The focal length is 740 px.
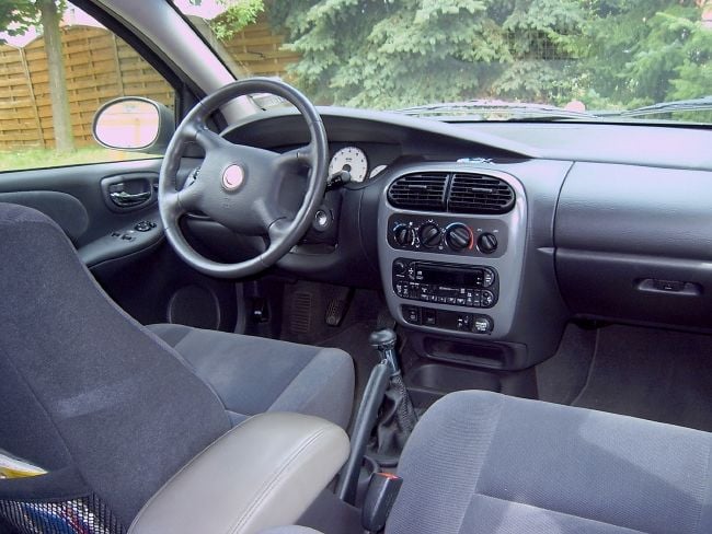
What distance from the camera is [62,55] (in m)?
2.54

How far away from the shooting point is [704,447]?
141 centimetres

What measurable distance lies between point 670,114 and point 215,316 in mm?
1838

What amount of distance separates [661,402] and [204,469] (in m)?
1.88

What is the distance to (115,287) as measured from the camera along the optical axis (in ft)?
8.56

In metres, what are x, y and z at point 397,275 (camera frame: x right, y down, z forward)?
(0.13, 0.03, 2.31)

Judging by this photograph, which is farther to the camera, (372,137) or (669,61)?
(372,137)

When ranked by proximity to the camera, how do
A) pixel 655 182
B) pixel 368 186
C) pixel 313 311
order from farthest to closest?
pixel 313 311 → pixel 368 186 → pixel 655 182

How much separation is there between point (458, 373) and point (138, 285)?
3.95 feet

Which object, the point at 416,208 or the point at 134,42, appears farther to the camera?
the point at 134,42

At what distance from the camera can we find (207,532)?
1048 mm

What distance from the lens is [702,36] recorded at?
76.5 inches

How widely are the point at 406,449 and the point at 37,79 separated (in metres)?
1.84

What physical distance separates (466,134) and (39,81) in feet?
4.81

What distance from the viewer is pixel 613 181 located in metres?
1.97

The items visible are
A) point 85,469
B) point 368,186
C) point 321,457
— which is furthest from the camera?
point 368,186

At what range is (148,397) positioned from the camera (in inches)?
42.7

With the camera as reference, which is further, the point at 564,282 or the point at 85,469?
the point at 564,282

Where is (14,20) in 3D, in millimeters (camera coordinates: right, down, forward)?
(-1076, -779, 2332)

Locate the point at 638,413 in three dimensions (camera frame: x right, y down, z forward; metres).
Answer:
(0.97, 0.50, 2.53)

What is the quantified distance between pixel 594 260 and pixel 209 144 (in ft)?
3.87

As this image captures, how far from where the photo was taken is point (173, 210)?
7.39 ft

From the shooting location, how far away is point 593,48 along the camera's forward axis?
2123 millimetres
